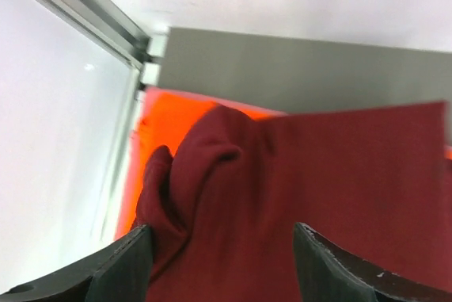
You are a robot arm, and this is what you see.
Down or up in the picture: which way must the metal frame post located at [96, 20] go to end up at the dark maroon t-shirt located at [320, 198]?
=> down
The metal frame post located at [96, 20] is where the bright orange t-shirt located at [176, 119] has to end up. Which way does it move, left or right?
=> left
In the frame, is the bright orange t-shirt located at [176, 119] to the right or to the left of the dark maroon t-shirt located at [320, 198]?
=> left
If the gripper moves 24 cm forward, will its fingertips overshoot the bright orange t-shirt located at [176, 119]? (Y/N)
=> Y
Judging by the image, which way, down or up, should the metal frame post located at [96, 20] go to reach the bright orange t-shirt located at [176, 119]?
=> down
